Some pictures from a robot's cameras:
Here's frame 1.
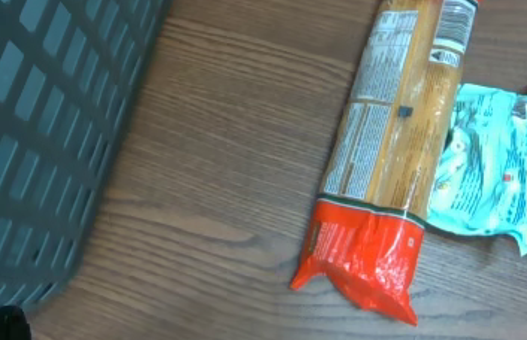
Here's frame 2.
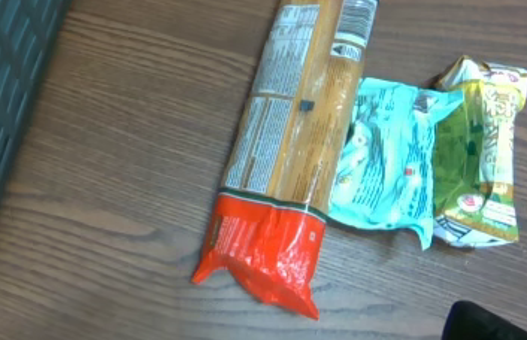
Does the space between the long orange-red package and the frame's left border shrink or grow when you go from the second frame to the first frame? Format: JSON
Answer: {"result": "grow"}
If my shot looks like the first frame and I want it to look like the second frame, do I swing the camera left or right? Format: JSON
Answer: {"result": "right"}
